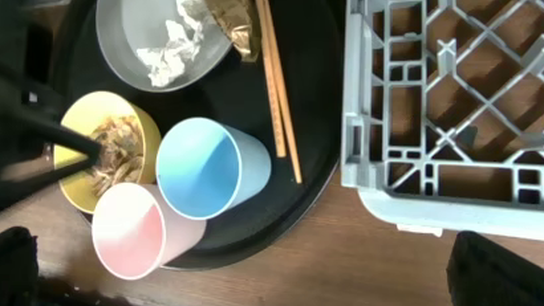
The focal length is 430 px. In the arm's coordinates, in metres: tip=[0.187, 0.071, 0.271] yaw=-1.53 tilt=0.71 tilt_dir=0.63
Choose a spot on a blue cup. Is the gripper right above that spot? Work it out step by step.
Blue cup: at (212, 160)
Where the gripper would land: (391, 184)
Gap right in the image ~ -0.143 m
Gap up in the image ~ 0.018 m
Image right, in the arm's axes = (cos(yaw), sin(yaw)) = (cos(-1.53), sin(-1.53)) = (0.041, -0.999)
Image up, in the arm's axes = (-sin(yaw), cos(yaw)) = (0.999, 0.041)
Move = gap right * image right + gap up * image up = -0.143 * (0.041, -0.999) + 0.018 * (0.999, 0.041) = (0.012, 0.144) m
Target = tip + move = (0.187, 0.071) + (0.012, 0.144) = (0.199, 0.215) m
Distance to move = sqrt(0.012**2 + 0.144**2) = 0.144 m
Lined up (within 0.02 m)? 0.144 >= 0.02, so no
